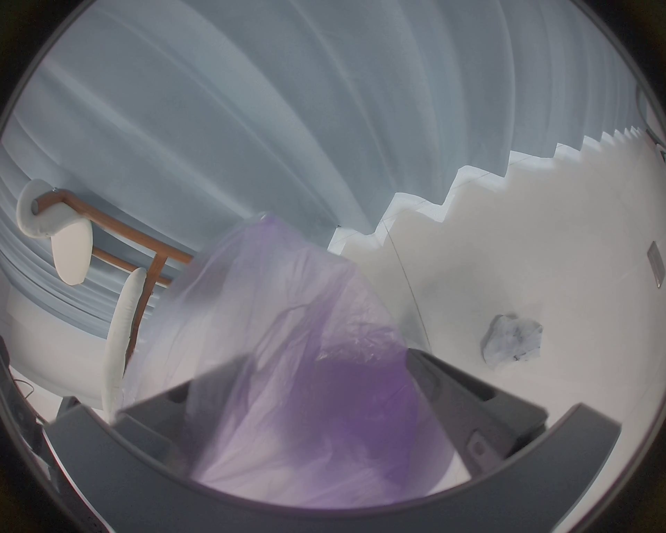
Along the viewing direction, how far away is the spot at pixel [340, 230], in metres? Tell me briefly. 0.547 m from the camera.
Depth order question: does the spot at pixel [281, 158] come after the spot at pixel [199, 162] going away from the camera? yes
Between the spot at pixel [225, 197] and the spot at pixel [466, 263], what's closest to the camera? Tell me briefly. It looks like the spot at pixel [225, 197] is nearer.
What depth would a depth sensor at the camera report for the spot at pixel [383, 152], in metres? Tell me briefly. 0.347 m or so.
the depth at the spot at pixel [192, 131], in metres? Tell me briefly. The camera is 0.199 m from the spot at pixel [192, 131].
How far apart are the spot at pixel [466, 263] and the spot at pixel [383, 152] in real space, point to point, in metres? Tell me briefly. 0.310 m
